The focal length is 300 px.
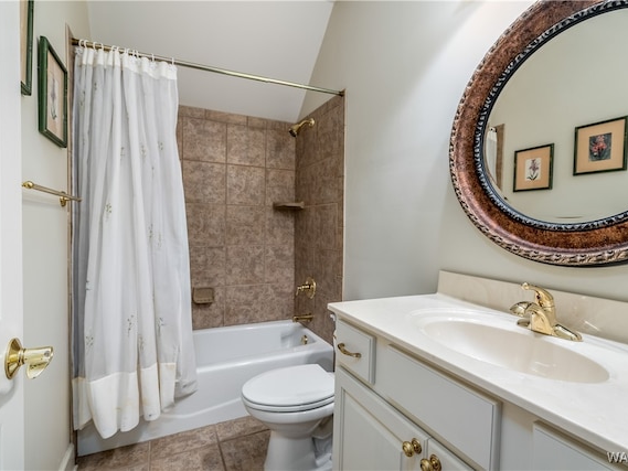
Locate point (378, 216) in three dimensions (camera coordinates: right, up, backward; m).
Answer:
(0.34, 0.10, -1.59)

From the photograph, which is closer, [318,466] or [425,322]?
[425,322]

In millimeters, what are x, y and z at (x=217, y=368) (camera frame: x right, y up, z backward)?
(-576, -799, -1753)

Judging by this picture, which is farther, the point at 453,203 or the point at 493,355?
the point at 453,203

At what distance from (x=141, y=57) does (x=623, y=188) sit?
6.59ft

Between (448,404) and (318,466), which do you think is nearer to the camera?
(448,404)

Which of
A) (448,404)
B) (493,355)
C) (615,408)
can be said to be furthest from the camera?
(493,355)

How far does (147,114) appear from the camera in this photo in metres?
1.50

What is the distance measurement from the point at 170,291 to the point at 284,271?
3.91 ft

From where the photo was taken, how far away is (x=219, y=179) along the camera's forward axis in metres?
2.38

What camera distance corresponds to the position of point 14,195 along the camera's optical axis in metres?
0.50

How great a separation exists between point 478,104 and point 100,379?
1997 millimetres

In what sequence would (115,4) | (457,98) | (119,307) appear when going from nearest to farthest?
(457,98) → (119,307) → (115,4)

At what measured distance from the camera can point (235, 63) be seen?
83.4 inches

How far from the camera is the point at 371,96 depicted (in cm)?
165

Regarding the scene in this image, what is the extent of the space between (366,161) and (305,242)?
37.8 inches

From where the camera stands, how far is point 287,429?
1.32 m

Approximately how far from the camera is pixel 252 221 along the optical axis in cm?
251

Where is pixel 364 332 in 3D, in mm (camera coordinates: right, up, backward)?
(148, -285, -872)

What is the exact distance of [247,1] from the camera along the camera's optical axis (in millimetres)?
1821

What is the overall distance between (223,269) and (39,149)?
153 centimetres

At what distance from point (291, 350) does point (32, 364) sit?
1.62 metres

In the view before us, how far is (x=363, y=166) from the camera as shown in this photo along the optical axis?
170 cm
